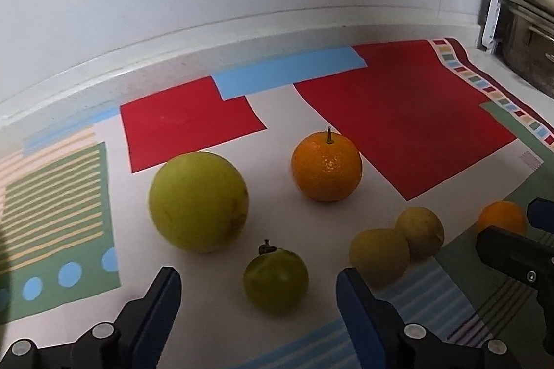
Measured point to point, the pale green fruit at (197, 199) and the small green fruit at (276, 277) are forty-seven millimetres apart.
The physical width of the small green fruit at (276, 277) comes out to twenty-seven millimetres.
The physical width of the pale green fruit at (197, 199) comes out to forty-seven millimetres.
